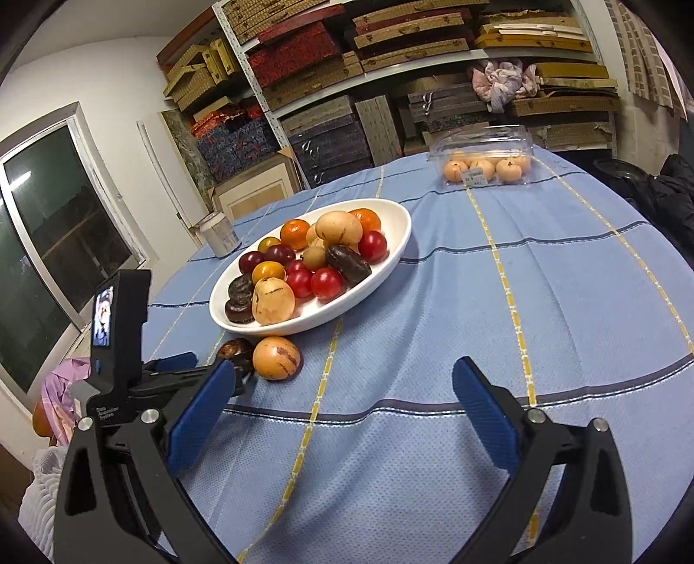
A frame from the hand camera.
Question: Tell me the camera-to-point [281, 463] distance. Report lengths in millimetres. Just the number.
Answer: 151

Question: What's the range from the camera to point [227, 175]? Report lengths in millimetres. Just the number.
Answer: 1534

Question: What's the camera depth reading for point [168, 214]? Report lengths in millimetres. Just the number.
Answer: 1293

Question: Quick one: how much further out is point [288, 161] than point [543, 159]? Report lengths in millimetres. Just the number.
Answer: 944

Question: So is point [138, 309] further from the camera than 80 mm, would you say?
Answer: yes

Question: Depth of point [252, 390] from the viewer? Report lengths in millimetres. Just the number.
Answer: 214

